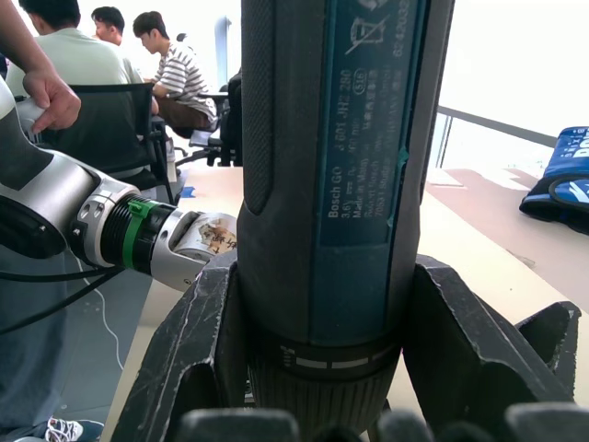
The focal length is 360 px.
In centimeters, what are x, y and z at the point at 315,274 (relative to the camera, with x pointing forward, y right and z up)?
(6.5, 0.3, -1.0)

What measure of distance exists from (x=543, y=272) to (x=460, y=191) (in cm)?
24.4

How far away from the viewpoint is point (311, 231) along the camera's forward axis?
6.2cm

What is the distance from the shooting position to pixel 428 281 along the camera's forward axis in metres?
0.072

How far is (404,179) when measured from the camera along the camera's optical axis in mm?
62

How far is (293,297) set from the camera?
68mm

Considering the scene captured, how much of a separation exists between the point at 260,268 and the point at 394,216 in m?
0.026

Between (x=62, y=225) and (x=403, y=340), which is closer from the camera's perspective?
(x=403, y=340)

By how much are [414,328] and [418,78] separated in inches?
1.94

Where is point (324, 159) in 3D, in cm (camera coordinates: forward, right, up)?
(5.9, 0.4, 0.9)

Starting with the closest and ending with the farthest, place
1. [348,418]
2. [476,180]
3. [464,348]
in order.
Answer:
1. [464,348]
2. [348,418]
3. [476,180]

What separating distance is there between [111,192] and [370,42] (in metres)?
0.254

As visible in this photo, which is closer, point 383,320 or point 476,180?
point 383,320

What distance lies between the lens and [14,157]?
0.754ft

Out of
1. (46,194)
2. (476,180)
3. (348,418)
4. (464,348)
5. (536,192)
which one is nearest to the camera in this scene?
(464,348)

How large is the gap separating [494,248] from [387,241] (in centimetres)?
41.5

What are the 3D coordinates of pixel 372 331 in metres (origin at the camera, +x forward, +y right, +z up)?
(0.071, 0.015, -0.022)

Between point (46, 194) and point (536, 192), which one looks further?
point (536, 192)

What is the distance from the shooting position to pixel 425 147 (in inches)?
2.44

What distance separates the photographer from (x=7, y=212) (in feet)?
0.757

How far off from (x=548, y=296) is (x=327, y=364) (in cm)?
34.6

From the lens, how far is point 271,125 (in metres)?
0.060

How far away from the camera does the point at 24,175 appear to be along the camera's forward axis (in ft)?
0.774
